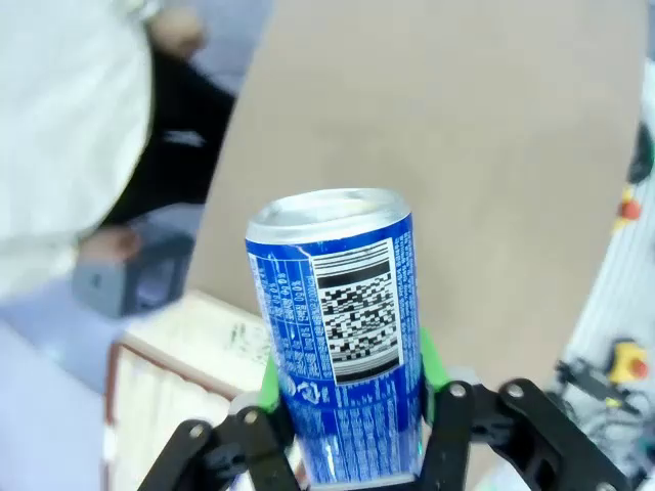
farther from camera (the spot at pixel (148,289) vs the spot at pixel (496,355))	the spot at pixel (148,289)
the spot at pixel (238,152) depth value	50.7 cm
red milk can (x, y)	not in this picture
